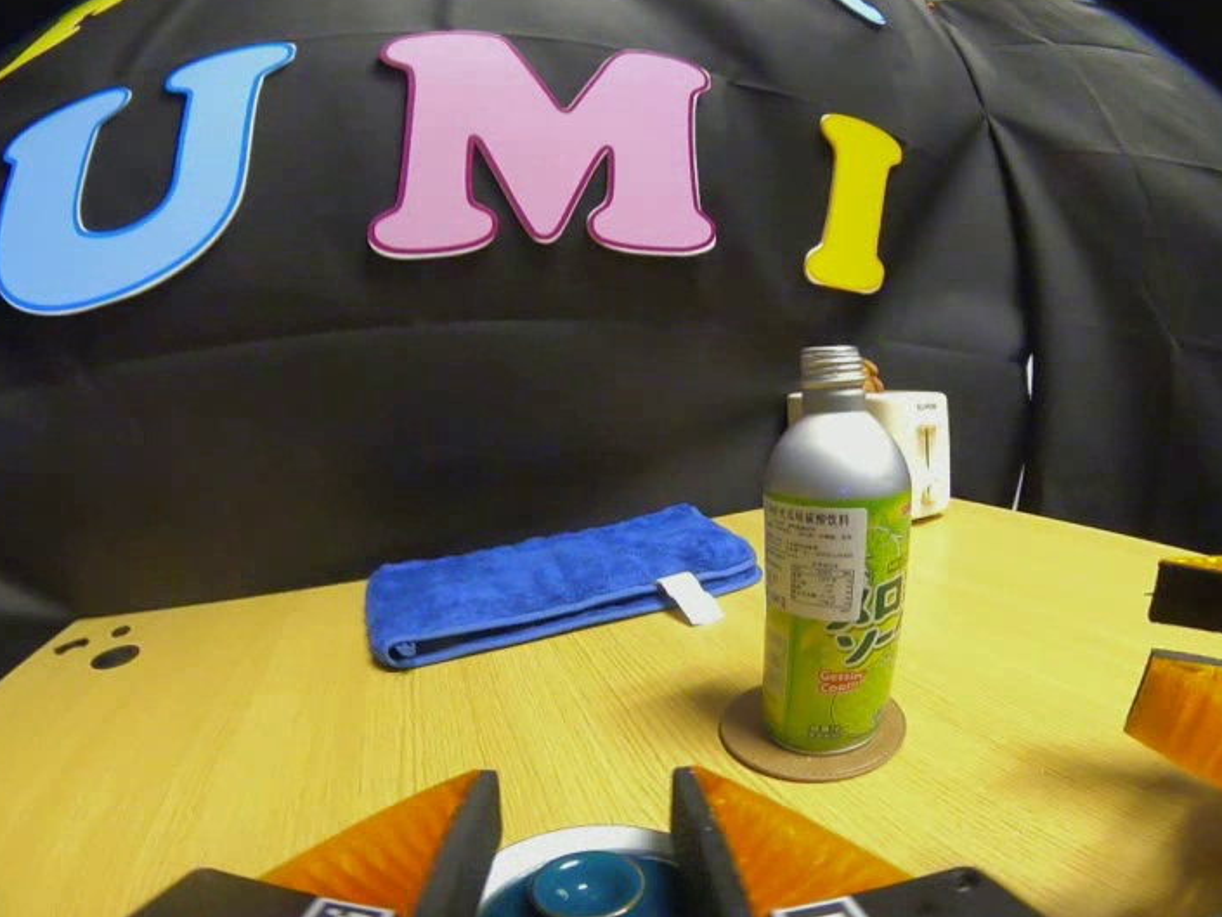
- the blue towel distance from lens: 41.0 cm
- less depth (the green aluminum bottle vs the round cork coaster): the green aluminum bottle
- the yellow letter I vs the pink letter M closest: the pink letter M
